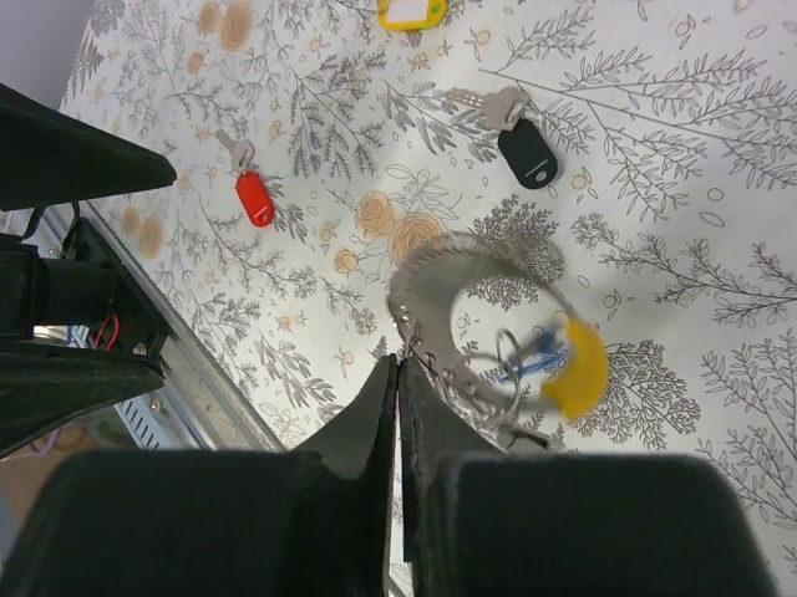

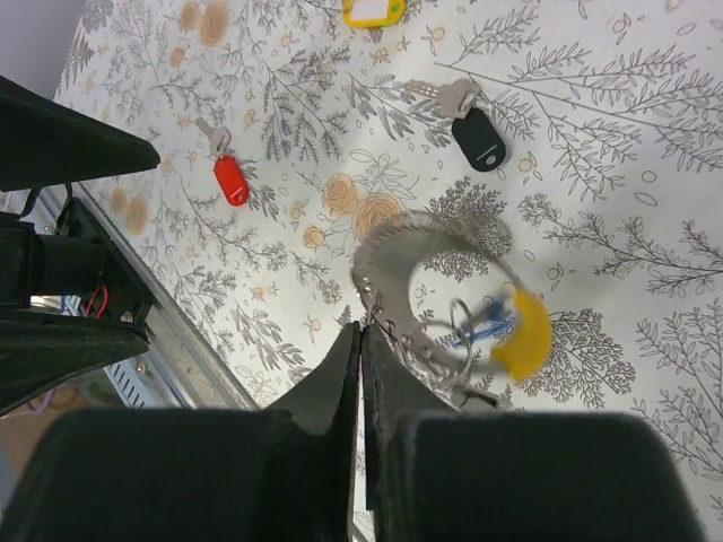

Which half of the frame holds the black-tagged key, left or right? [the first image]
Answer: Right.
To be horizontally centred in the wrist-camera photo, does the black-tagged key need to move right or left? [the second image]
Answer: Left.
